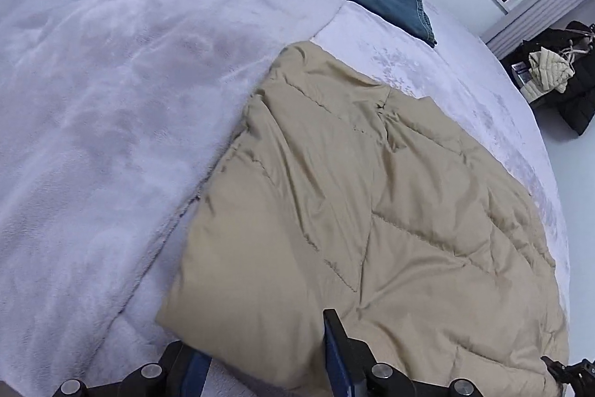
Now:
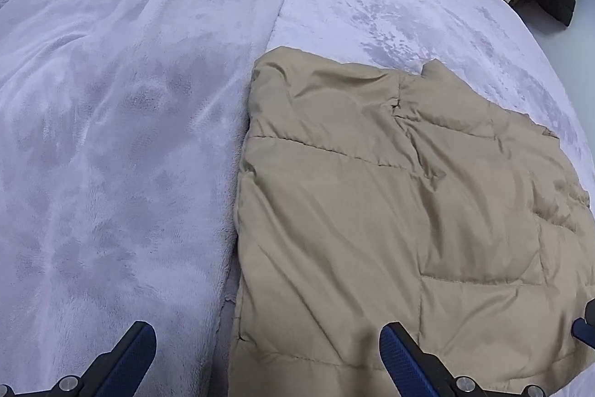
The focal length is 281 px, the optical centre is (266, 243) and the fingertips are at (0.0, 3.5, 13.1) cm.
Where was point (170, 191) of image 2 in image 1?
[187, 109]
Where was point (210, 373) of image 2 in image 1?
[159, 246]
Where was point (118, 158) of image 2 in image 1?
[158, 73]
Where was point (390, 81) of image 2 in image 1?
[381, 90]
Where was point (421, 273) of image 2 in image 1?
[373, 211]
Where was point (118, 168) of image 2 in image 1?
[155, 79]
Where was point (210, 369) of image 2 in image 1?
[161, 242]
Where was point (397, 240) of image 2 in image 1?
[357, 178]
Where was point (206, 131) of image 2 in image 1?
[229, 85]
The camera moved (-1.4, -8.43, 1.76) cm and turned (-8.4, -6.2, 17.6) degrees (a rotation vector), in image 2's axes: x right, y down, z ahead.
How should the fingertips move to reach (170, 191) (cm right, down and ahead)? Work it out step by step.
Same point in image 1: (187, 109)
Lens distortion: too large to triangulate
Depth by eye ~ 18.2 cm
Right of the camera ~ -6.5 cm
Down from the camera ~ -3.5 cm
Offset = (right, down, depth) - fingertips = (-6.5, -3.5, 18.2) - (0.0, 3.5, 13.1) = (-6.5, -7.0, 5.1) cm
Between the fingers? no
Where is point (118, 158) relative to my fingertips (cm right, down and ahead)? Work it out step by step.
Same point in image 1: (158, 73)
Lens distortion: too large to triangulate
Depth by eye ~ 17.9 cm
Right of the camera ~ -10.9 cm
Down from the camera ~ -6.2 cm
Offset = (right, down, depth) - fingertips = (-10.9, -6.2, 17.9) - (0.0, 3.5, 13.1) = (-10.9, -9.7, 4.8) cm
Between the fingers? no
